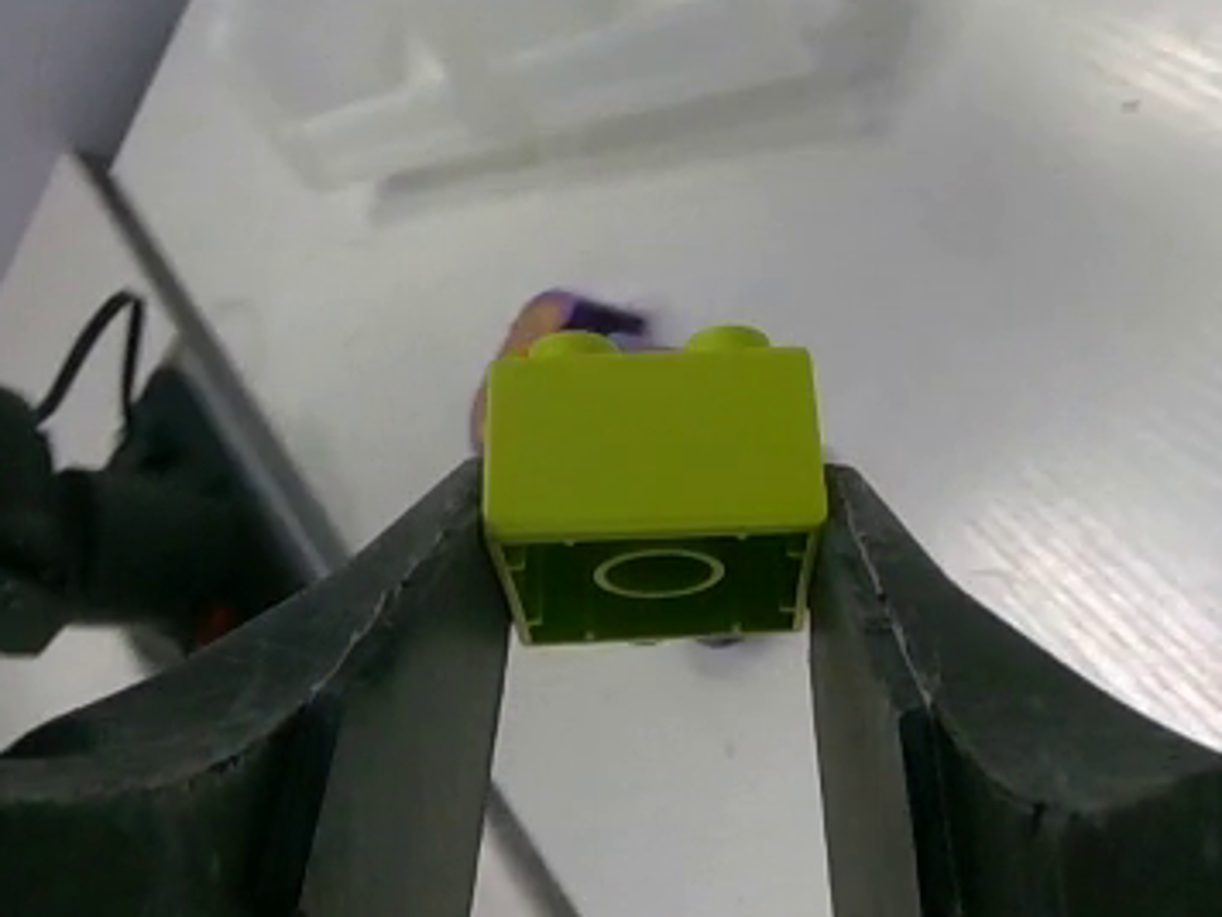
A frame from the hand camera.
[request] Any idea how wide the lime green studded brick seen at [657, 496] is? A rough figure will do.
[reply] Around 3 cm
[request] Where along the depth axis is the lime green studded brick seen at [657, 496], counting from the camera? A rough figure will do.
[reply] Around 13 cm
